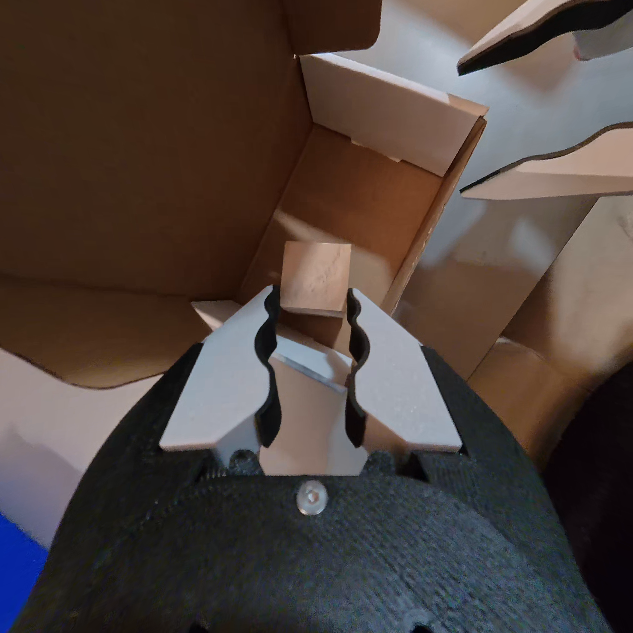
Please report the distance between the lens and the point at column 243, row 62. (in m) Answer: 0.108
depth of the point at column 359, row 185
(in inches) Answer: 7.4
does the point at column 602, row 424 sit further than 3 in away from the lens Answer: yes
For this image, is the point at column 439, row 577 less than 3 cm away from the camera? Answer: no
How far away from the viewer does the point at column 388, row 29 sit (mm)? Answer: 186
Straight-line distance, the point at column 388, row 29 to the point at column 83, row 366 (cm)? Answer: 26.8
